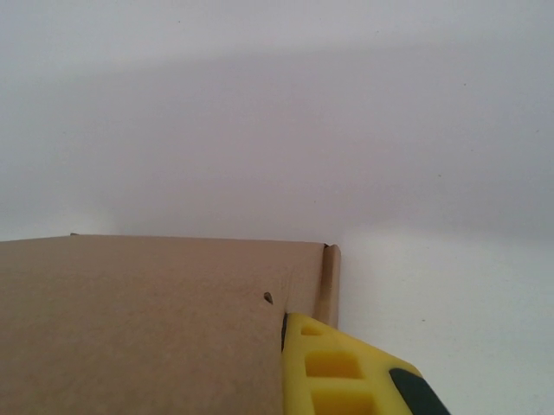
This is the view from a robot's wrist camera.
### In terms of distance from the camera, by what margin does pixel 66,128 exceed pixel 466,23 in meters? No need to be exact.
0.06 m

### What's the range from the camera to pixel 499,219 in meters? No need to be exact.
0.18 m

### Measure the straight-line distance from pixel 499,219 to pixel 109,97. (Unit: meters) No need to be exact.
0.28 m

### Is pixel 409,255 nearer to the point the photo was taken from than pixel 109,97?
yep

